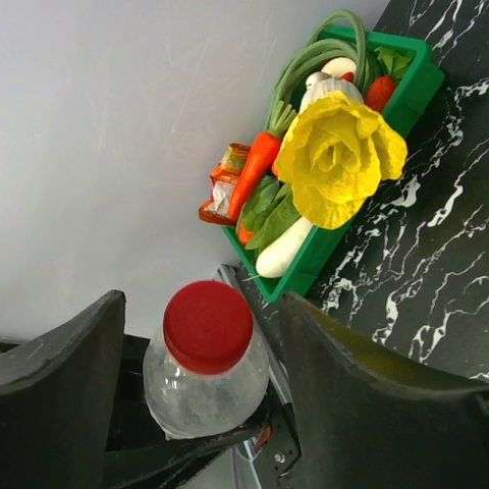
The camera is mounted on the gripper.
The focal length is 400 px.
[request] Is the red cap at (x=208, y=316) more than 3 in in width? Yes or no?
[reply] no
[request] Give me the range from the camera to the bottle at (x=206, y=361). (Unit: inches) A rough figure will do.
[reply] The bottle at (x=206, y=361) sits 5 in from the camera.
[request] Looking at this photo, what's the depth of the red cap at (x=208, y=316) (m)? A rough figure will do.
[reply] The estimated depth of the red cap at (x=208, y=316) from the camera is 0.14 m.
